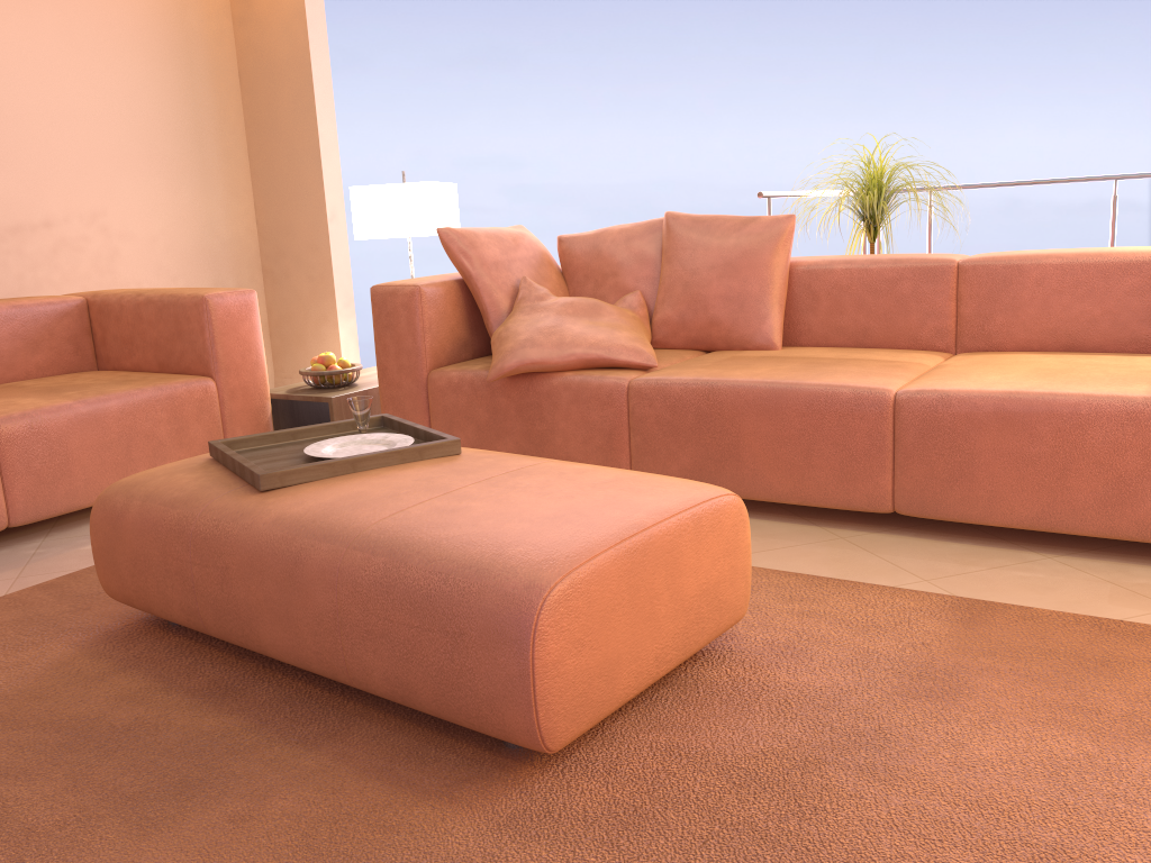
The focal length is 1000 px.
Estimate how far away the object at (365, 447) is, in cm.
220.6
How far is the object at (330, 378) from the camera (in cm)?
377.9
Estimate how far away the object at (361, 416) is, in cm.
238.7
